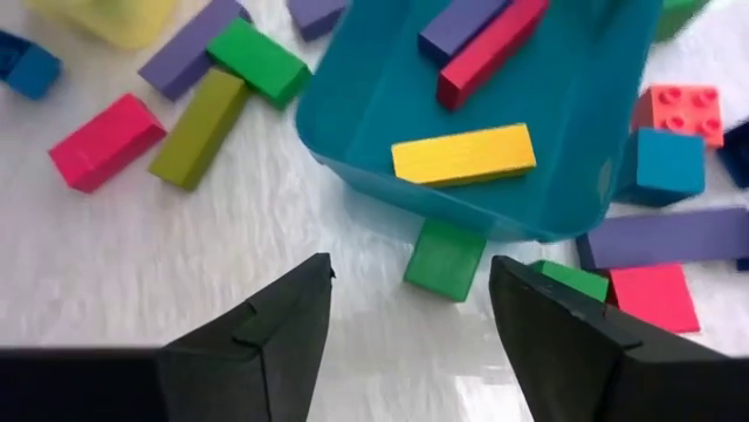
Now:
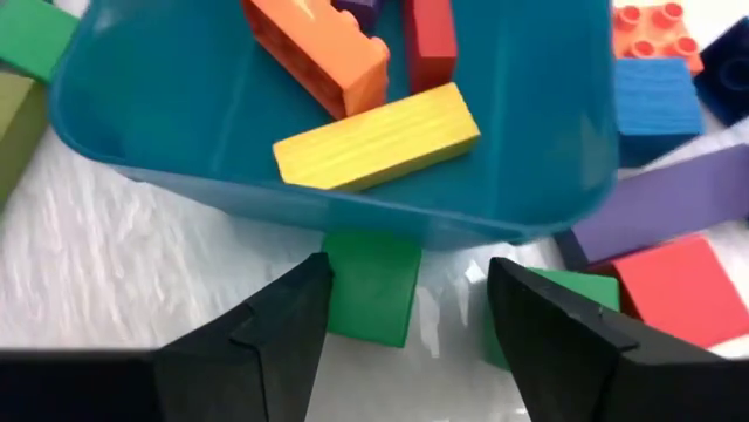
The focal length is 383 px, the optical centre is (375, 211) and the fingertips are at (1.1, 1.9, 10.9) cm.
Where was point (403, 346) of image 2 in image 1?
[464, 302]
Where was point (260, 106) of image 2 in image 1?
[386, 114]
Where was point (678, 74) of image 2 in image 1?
[694, 146]
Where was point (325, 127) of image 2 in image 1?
[430, 139]
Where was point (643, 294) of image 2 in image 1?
[626, 295]
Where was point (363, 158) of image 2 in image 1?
[451, 166]
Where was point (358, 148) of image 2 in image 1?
[450, 158]
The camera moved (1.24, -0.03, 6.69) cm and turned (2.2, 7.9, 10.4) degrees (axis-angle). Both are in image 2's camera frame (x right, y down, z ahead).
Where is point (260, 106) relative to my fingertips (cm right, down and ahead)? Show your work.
Same point in image 1: (386, 114)
Lens distortion: small
Without the rotation = (386, 114) rotated by (-2.2, -7.9, -10.4) degrees = (317, 133)
Shift in x = 317 - 260 = 57 px
Pixels from centre = 317 - 375 = -58 px
Depth = (focal length · move right - pixels from centre · move ahead) / shift = (383 · 1.24 - (-58) · 6.69) / 57 = (474.92 - (-388.02)) / 57 = 862.94 / 57 = 15.1 cm
Right of the camera = (x - centre x) · depth / focal length = (260 - 375) · 15.1 / 383 = -4.5 cm
Down from the camera = (y - centre y) · depth / focal length = (106 - 211) · 15.1 / 383 = -4.1 cm
From the fingertips = (right, down, depth) - fingertips = (-4.5, -4.1, 15.1) - (1.1, 1.9, 10.9) = (-5.6, -6.0, 4.2) cm
Between the fingers? no
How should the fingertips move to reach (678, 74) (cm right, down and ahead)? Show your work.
Same point in image 1: (694, 146)
Lens distortion: small
Without the rotation = (694, 146) rotated by (-2.2, -7.9, -10.4) degrees = (598, 120)
Shift in x = 598 - 678 = -80 px
Pixels from centre = 598 - 375 = 223 px
Depth = (focal length · move right - pixels from centre · move ahead) / shift = (383 · 1.24 - 223 · 6.69) / (-80) = (474.92 - 1491.87) / (-80) = -1016.95 / (-80) = 12.7 cm
Right of the camera ≈ 10.2 cm
Down from the camera ≈ -4.6 cm
From the fingertips = (right, down, depth) - fingertips = (10.2, -4.6, 12.7) - (1.1, 1.9, 10.9) = (9.1, -6.5, 1.8) cm
Between the fingers? no
